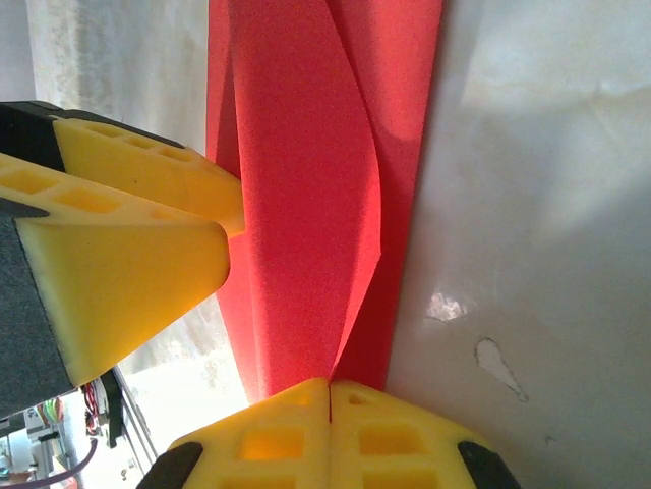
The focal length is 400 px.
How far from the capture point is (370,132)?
0.276 feet

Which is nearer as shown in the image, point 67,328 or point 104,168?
point 67,328

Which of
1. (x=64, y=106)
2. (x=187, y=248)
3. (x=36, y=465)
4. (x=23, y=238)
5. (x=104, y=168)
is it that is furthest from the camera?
(x=36, y=465)

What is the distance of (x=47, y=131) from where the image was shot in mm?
119

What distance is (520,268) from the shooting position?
0.066m

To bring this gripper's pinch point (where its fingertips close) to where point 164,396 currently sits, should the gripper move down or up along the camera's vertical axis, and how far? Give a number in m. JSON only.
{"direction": "down", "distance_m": 0.051}

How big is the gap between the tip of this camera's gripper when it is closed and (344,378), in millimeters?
6

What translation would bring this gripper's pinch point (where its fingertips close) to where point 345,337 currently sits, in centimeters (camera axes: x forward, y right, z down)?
(0.2, 0.4, -1.4)

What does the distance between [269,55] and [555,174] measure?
2.84 inches

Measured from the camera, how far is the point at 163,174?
0.401ft

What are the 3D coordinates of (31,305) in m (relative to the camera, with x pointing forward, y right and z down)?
(0.070, -0.052, 0.010)

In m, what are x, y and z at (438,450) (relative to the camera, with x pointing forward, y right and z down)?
(0.062, 0.018, 0.031)

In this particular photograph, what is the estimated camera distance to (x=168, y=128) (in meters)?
0.175

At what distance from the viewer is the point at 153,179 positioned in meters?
0.123

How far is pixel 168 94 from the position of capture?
17.0 cm

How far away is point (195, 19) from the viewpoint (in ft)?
0.468

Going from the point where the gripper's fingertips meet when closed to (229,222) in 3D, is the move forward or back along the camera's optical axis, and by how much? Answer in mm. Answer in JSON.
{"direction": "forward", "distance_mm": 35}

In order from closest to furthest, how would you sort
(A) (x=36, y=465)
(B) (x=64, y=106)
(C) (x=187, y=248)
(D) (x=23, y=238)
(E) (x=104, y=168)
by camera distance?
(D) (x=23, y=238) < (C) (x=187, y=248) < (E) (x=104, y=168) < (B) (x=64, y=106) < (A) (x=36, y=465)

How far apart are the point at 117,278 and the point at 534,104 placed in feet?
0.258

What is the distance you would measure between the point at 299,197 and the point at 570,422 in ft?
0.231

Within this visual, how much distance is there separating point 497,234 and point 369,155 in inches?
1.24

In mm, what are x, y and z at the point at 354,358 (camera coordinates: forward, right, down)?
(94, 7, 26)

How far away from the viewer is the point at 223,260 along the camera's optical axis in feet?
0.308

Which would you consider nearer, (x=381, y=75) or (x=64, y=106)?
(x=381, y=75)

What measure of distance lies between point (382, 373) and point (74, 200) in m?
0.076

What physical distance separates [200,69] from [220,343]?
10.5 centimetres

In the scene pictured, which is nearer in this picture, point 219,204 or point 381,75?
point 381,75
